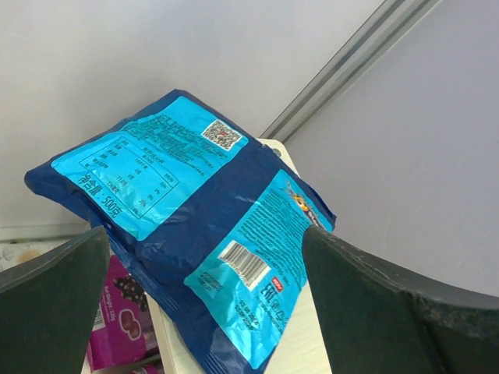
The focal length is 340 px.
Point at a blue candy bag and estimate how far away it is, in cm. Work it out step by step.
Position in the image: (202, 206)
Edges: (112, 127), (291, 313)
Apparent size = √((291 − 112)² + (313 − 127)²) = 258 px
Actual size ≈ 18.0 cm
Distance from the camera = focal length × actual size ÷ apparent size = 340 × 18.0 ÷ 258 = 23.7 cm
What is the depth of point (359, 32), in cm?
39.0
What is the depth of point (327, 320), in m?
0.116
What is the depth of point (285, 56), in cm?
38.9
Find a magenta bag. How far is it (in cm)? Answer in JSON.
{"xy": [124, 342], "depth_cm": 40.3}
